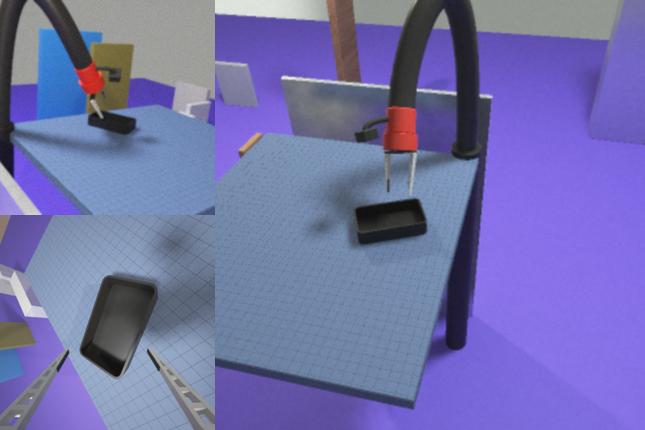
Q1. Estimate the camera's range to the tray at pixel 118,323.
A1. 204 mm

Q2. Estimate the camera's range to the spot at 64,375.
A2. 1589 mm

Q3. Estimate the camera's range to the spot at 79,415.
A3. 1426 mm

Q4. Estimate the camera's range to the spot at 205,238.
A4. 150 mm

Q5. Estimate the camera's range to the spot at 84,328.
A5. 247 mm

